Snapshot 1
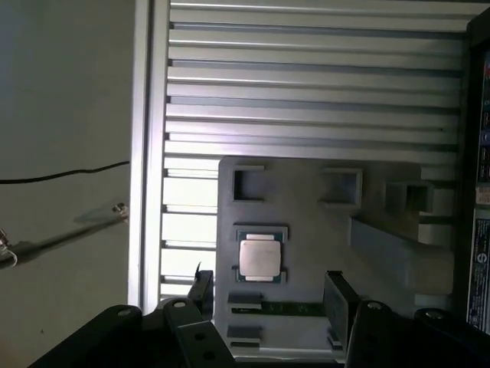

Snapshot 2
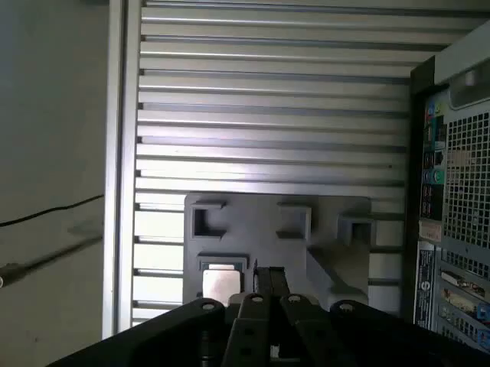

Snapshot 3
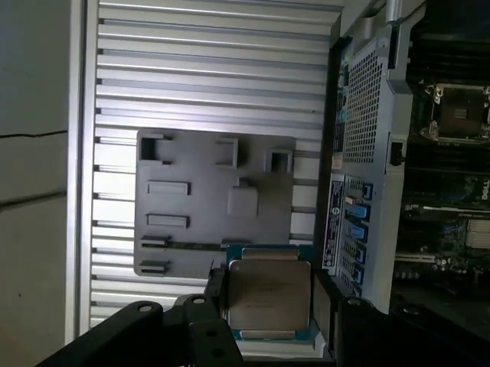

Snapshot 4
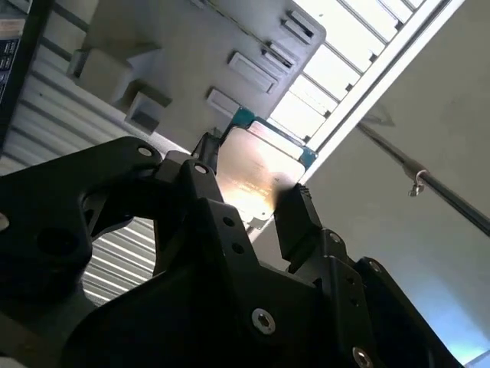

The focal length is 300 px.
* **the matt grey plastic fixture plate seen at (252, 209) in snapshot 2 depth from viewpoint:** 353 mm
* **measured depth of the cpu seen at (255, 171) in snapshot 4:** 145 mm
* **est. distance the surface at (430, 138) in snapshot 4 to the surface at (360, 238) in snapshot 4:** 573 mm
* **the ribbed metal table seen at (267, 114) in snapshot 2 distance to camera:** 354 mm
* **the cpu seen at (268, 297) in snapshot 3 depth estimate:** 157 mm
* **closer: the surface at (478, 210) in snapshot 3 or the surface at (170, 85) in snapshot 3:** the surface at (478, 210) in snapshot 3
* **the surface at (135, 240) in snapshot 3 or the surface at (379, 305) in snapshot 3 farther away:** the surface at (135, 240) in snapshot 3
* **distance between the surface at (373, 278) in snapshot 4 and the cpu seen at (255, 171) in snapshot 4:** 68 mm
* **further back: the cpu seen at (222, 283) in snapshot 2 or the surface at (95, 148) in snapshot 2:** the surface at (95, 148) in snapshot 2
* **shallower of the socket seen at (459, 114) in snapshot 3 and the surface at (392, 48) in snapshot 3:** the surface at (392, 48) in snapshot 3
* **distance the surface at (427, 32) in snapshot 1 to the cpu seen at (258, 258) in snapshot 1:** 299 mm
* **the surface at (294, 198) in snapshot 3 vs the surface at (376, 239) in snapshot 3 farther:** the surface at (294, 198) in snapshot 3
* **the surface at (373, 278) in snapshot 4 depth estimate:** 107 mm
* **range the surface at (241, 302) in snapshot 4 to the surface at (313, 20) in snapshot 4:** 327 mm
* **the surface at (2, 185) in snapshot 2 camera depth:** 1209 mm
